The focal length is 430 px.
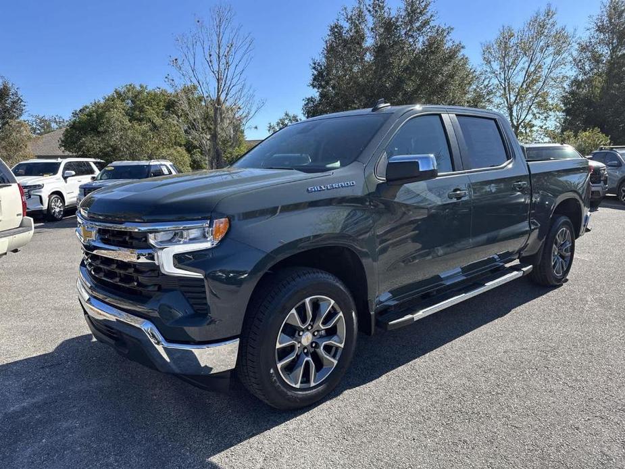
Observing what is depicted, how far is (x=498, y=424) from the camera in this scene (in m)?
2.64

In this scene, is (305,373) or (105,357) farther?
(105,357)

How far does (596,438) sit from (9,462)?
3.29 meters

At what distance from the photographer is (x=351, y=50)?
2147 centimetres

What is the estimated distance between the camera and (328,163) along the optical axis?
3.23 m

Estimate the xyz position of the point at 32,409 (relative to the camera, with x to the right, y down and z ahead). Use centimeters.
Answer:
(-184, 116, 284)

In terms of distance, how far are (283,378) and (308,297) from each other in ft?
1.71

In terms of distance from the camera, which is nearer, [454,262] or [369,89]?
[454,262]

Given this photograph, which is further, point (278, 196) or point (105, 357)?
point (105, 357)

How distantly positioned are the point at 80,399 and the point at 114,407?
308 millimetres

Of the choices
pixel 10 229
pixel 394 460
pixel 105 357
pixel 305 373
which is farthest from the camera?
pixel 10 229

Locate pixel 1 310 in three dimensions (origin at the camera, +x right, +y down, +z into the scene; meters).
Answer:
(-3.41, 0.83, 4.73)

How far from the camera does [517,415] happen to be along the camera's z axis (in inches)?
107

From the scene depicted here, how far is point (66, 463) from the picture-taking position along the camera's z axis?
233 centimetres

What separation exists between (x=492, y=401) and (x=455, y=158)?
200 centimetres

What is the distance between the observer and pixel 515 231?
4.37m

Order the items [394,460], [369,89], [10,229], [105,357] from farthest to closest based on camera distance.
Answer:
1. [369,89]
2. [10,229]
3. [105,357]
4. [394,460]

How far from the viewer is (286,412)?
9.18 ft

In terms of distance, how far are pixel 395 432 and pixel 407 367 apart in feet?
2.75

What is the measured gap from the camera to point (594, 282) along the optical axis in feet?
18.0

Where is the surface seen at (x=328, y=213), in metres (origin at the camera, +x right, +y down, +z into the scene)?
(0.10, -0.13, 2.77)

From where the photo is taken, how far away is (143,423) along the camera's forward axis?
2.68 m

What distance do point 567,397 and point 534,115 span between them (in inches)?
1501
